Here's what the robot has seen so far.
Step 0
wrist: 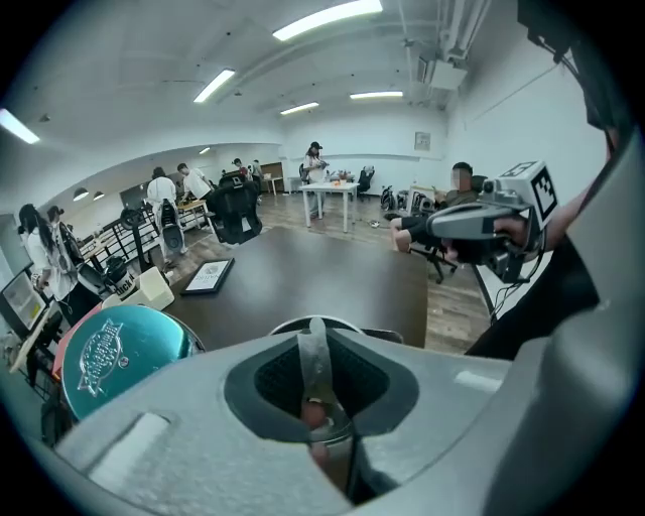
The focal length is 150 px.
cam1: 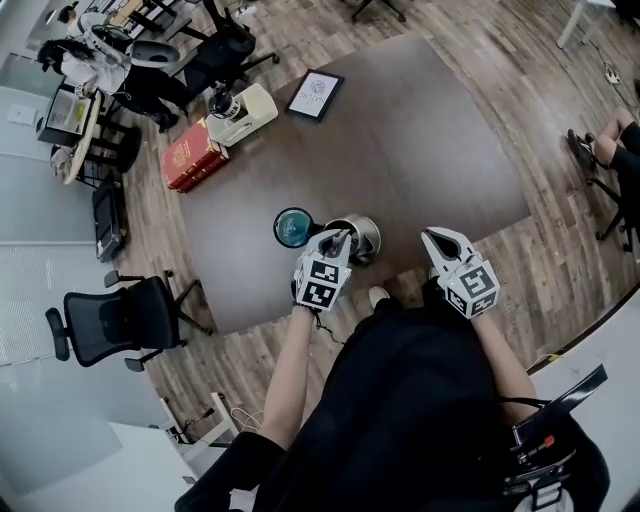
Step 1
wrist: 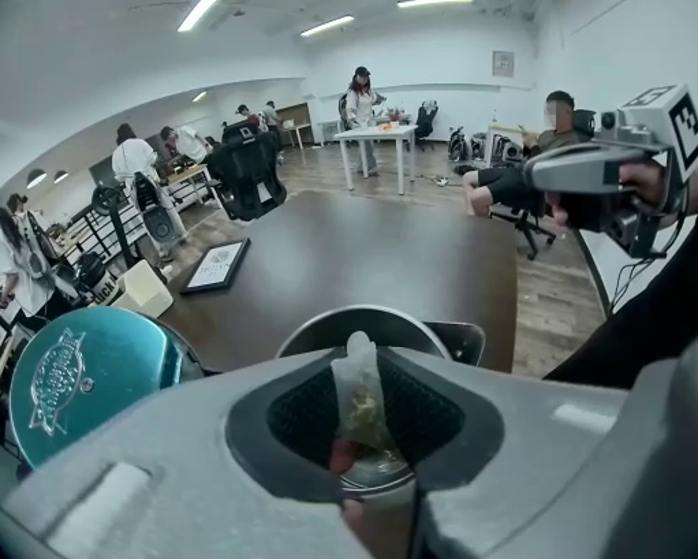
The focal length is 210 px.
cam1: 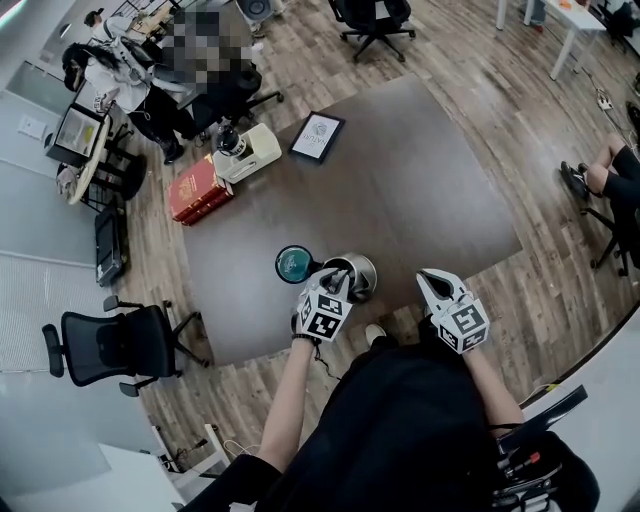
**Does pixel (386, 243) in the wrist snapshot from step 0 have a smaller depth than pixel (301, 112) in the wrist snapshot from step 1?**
Yep

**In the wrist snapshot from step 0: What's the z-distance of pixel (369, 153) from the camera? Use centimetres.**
423

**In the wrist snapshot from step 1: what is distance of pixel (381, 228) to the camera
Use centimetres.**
55

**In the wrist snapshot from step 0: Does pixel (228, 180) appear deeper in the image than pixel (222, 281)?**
Yep

